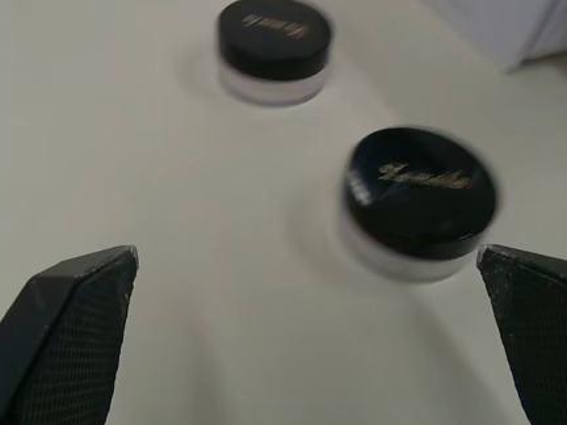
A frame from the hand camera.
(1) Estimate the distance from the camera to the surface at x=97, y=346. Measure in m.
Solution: 0.078m
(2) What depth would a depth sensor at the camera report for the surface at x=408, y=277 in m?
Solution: 0.182m
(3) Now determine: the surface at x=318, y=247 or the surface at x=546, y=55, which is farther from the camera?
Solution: the surface at x=546, y=55
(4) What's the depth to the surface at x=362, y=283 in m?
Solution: 0.180m
